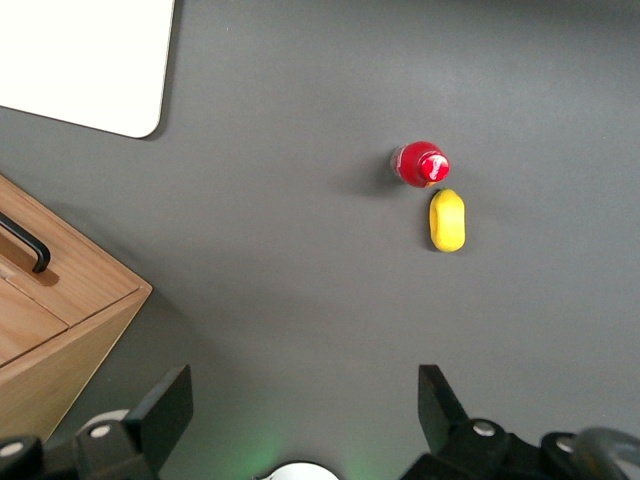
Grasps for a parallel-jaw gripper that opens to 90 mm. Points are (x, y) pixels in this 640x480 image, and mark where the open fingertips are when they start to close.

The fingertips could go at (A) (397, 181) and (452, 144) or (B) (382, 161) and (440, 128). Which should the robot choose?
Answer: A

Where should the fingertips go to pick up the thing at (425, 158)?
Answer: [[398, 198], [451, 133]]

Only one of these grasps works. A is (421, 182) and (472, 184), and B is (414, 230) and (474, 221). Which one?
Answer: B

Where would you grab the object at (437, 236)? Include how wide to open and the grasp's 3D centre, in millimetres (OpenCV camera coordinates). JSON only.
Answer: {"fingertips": [[423, 220], [465, 218]], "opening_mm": 57, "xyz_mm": [164, -29, 526]}

